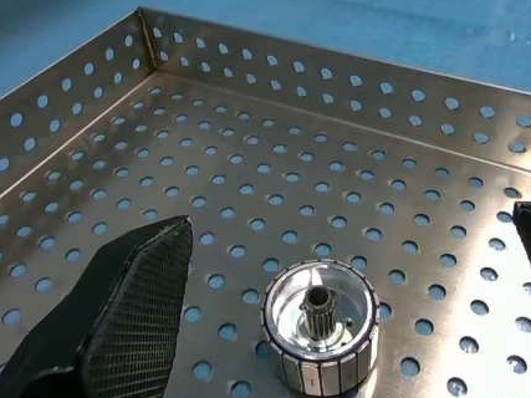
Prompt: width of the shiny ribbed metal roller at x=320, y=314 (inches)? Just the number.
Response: 1.4

